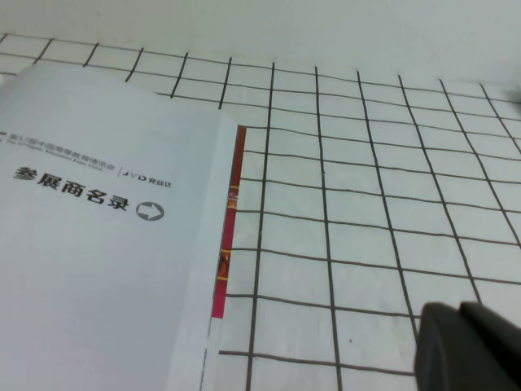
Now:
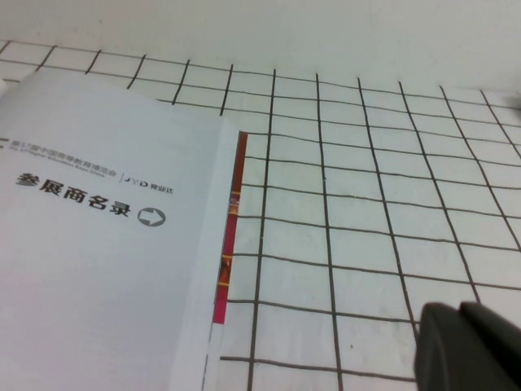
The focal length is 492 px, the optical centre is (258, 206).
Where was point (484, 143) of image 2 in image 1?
[484, 137]
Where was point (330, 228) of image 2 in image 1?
[329, 222]
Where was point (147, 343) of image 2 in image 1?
[146, 337]
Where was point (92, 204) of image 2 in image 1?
[90, 198]
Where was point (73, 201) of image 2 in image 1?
[71, 195]
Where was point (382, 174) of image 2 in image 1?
[381, 168]
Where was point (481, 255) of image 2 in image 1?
[480, 249]
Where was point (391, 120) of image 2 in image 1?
[391, 113]
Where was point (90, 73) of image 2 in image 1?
[88, 66]
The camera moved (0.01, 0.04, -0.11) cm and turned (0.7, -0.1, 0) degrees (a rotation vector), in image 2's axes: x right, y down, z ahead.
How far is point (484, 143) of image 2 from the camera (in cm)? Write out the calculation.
In image 1: (484, 137)
Lens distortion: small
With the camera's turn undone = (484, 137) rotated by (-0.7, 0.1, 0) degrees = (485, 143)
Disparity in x = 485 - 484 = 1 px, too small to triangulate
Estimated depth ≈ 49.4 cm
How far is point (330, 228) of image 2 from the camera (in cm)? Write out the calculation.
In image 1: (329, 222)
Lens distortion: small
With the camera's turn undone = (329, 222) rotated by (-0.7, 0.1, 0) degrees = (330, 228)
Disparity in x = 330 - 330 = 0 px, too small to triangulate
Estimated depth ≈ 36.7 cm
